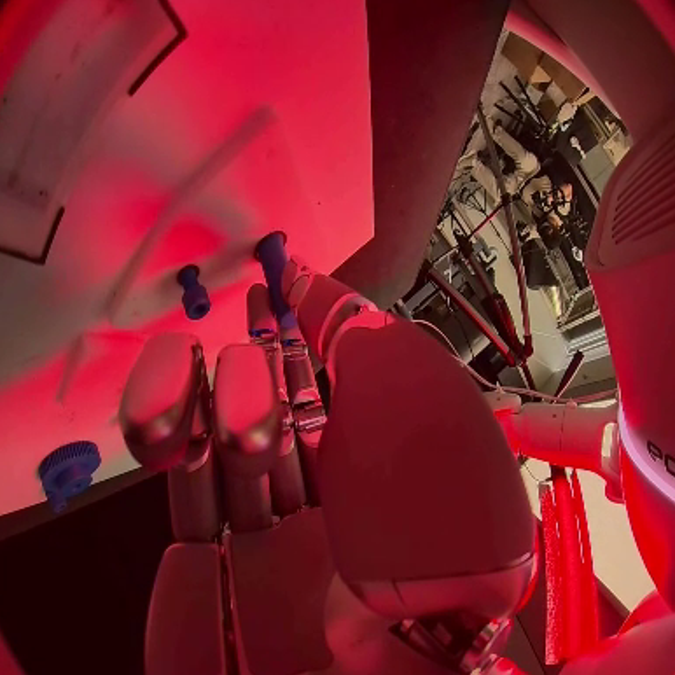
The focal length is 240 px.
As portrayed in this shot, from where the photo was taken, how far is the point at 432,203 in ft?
0.90

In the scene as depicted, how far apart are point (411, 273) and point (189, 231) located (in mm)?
476

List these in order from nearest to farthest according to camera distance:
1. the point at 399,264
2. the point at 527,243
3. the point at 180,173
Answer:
the point at 180,173, the point at 399,264, the point at 527,243

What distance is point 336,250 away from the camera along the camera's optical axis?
0.707ft

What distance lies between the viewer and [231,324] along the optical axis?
0.18 metres

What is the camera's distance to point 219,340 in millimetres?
181

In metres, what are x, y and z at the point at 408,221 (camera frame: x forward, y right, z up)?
(0.274, 0.087, 0.117)

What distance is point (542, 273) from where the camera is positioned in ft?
6.97

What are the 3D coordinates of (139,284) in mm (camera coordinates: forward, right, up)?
(89, -94, 23)

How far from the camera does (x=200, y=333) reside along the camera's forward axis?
0.15 m

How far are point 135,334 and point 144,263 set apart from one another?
4.3 centimetres

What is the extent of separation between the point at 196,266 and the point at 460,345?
1.63 metres

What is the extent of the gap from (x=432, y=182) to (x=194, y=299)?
24.7cm

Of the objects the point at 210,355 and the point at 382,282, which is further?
the point at 382,282

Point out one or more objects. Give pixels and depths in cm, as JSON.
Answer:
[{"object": "peg", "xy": [270, 257], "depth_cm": 12.9}]

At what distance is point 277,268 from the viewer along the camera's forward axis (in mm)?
129

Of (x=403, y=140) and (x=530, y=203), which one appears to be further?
(x=530, y=203)

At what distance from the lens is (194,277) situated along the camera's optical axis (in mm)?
107
